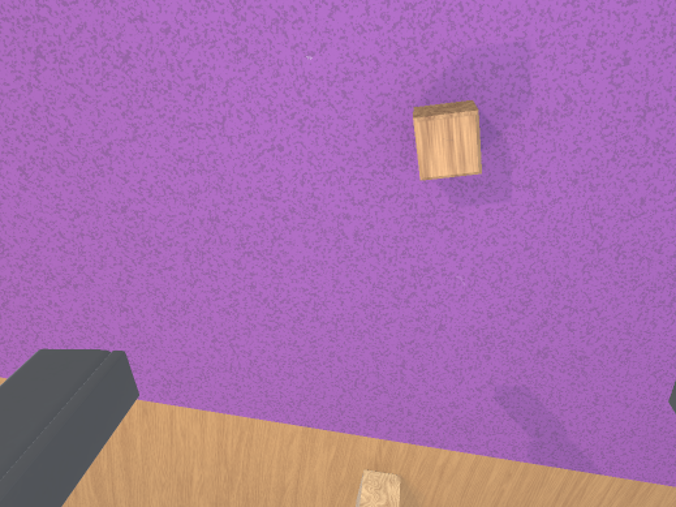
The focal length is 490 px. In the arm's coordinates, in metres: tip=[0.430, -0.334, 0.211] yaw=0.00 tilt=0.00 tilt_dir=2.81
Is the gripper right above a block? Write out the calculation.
Block: pixel (447, 140)
Spot straight below the gripper: (411, 153)
Offset right in the picture ≈ 0.013 m
Offset up in the picture ≈ 0.012 m
Picture right, in the arm's axes = (cos(yaw), sin(yaw)) = (cos(0.00), sin(0.00)) = (1.000, 0.000)
Picture up, in the arm's axes = (-sin(yaw), cos(yaw)) = (0.000, 1.000)
Move = offset right × picture right + offset up × picture up = 0.013 × (1.000, 0.000) + 0.012 × (0.000, 1.000) = (0.013, 0.012) m
Target = tip + move = (0.430, -0.334) + (0.013, 0.012) = (0.443, -0.322) m
Distance to move = √(0.013² + 0.012²) = 0.018 m
Lined up (within 0.02 m)? 0.018 < 0.02, so yes
